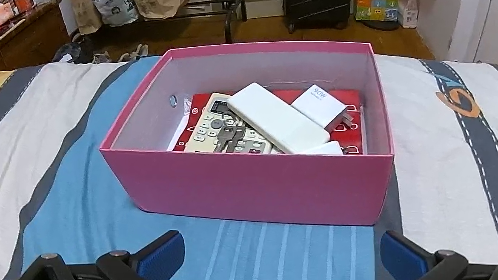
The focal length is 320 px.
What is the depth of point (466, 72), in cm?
52.9
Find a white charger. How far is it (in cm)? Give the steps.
Location: (320, 104)
Endpoints: (302, 93), (341, 122)
Apparent size = √((341 − 302)² + (122 − 93)²) = 49 px
True size ≈ 6.3 cm
Depth = focal length × true size / apparent size = 320 × 6.3 / 49 = 41.1 cm
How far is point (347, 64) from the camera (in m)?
0.406
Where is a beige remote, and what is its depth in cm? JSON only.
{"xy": [211, 129], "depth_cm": 40.2}
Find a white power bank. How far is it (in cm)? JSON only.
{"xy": [277, 119], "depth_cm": 38.5}
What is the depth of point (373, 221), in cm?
31.7
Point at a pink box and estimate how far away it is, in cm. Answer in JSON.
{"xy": [258, 187], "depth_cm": 29.4}
